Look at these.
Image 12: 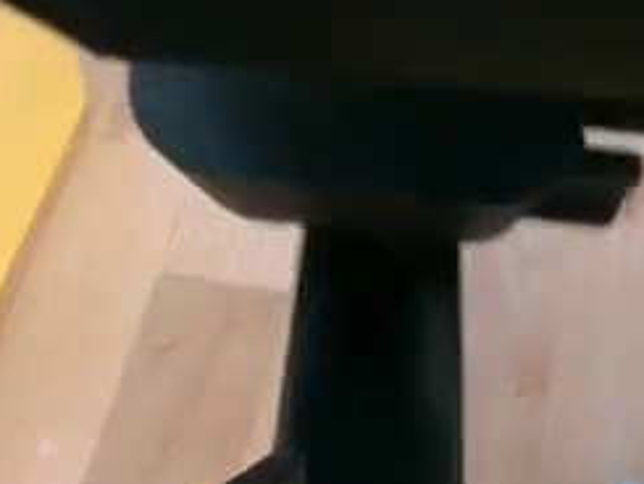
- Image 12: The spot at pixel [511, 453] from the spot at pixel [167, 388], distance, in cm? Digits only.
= 11.5
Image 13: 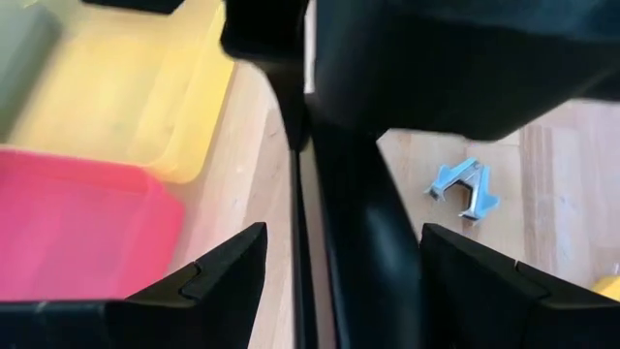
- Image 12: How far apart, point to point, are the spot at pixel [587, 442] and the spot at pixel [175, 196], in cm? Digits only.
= 17.4
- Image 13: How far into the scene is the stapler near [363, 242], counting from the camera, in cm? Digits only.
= 9.0
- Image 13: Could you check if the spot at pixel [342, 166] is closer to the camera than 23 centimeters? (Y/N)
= Y
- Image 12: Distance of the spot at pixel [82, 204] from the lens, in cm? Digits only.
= 32.9
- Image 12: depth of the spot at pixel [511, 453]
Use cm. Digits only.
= 26.1
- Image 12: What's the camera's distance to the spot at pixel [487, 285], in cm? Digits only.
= 29.5
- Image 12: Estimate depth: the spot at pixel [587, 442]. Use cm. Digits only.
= 26.1
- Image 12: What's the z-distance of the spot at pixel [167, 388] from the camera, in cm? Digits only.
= 28.7
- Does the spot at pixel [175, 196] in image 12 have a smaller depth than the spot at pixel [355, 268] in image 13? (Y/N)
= N
